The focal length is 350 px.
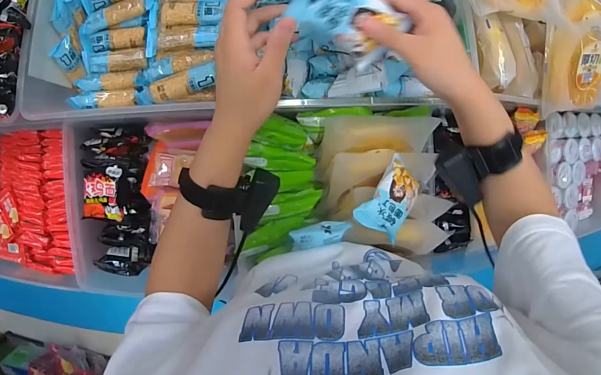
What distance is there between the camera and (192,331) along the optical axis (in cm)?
28.6

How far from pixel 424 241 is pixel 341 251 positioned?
14.1cm

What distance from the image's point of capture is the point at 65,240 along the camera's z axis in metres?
0.544

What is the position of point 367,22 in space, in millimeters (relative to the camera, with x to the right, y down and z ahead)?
(63, -151, 291)

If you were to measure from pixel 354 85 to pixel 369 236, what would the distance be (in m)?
0.196

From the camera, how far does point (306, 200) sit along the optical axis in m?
0.517

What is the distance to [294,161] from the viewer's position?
49.1cm

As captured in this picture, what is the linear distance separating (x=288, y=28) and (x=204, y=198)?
0.183 m

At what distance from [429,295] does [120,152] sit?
511mm

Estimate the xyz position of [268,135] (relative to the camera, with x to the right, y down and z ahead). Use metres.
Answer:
(-0.044, -0.071, 0.472)

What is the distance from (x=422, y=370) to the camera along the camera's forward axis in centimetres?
20.2

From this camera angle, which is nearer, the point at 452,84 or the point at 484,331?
the point at 484,331

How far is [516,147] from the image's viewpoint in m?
0.301

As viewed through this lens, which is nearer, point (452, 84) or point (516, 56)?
point (452, 84)

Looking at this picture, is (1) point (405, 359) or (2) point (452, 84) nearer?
(1) point (405, 359)

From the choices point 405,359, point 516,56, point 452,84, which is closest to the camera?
point 405,359

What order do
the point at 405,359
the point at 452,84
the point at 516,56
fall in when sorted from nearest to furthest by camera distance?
the point at 405,359, the point at 452,84, the point at 516,56

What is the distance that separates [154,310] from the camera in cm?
33.3

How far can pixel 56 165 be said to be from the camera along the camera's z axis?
0.521 meters

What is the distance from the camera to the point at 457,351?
0.210 meters

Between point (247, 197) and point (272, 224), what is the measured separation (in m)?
0.146

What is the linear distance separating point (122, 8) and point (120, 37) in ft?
0.156

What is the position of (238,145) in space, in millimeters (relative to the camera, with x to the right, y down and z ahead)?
(-59, -40, 328)
